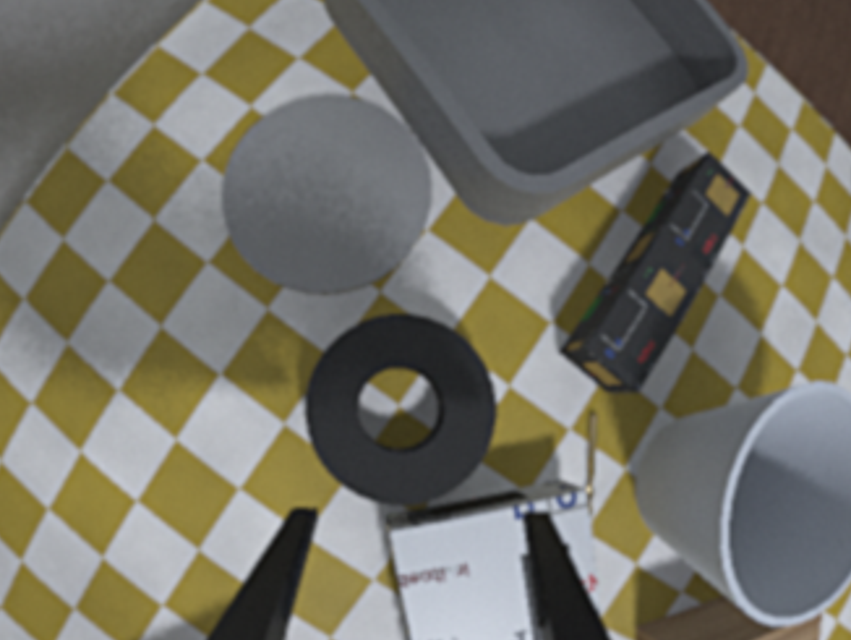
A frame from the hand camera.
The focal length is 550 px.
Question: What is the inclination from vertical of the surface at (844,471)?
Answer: 10 degrees.

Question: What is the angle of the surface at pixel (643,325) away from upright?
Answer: 90 degrees.

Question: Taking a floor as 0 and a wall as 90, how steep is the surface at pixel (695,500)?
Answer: 81 degrees.

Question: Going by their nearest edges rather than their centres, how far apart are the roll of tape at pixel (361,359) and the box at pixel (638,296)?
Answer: 3.6cm.

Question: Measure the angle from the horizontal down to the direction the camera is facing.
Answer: 80 degrees.

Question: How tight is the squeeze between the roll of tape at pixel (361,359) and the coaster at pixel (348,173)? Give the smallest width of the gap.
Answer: 1.5cm.

